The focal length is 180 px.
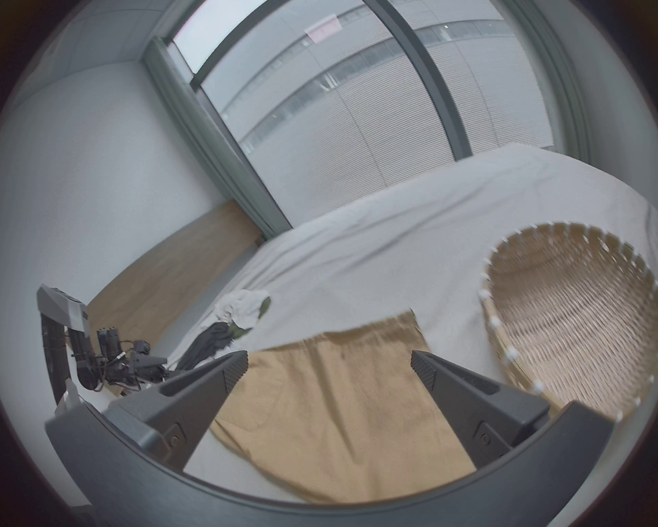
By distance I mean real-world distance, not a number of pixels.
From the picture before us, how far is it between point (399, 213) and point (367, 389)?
1.860ft

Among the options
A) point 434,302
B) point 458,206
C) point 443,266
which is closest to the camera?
point 434,302

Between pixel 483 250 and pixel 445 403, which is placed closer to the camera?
pixel 445 403

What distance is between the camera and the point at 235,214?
131.3 centimetres

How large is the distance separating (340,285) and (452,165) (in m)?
0.894

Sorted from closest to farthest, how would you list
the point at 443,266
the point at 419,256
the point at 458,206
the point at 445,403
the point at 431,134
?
the point at 445,403 → the point at 443,266 → the point at 419,256 → the point at 458,206 → the point at 431,134

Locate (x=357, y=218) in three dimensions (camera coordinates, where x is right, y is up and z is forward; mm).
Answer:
(133, 205, 779)

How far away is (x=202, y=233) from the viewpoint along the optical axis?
104.2cm

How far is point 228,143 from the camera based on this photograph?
42.30 inches

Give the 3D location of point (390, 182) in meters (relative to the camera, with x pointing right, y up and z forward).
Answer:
(0.415, 0.540, 1.077)

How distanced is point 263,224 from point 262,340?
117.0 centimetres

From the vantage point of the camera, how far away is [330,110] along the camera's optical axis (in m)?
0.913

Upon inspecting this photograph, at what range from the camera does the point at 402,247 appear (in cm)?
43.0

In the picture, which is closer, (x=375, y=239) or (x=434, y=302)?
(x=434, y=302)

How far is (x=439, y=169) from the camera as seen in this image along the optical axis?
79.2cm

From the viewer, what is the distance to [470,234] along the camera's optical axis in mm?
331

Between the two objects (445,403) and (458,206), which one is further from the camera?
(458,206)

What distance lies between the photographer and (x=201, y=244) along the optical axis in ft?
3.346

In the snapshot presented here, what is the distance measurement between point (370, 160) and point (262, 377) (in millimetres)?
1227

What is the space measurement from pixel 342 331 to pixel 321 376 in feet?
0.279

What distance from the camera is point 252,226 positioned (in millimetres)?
1418

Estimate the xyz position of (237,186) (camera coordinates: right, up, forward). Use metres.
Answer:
(-0.711, 0.610, 1.232)

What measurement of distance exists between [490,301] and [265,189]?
4.915ft
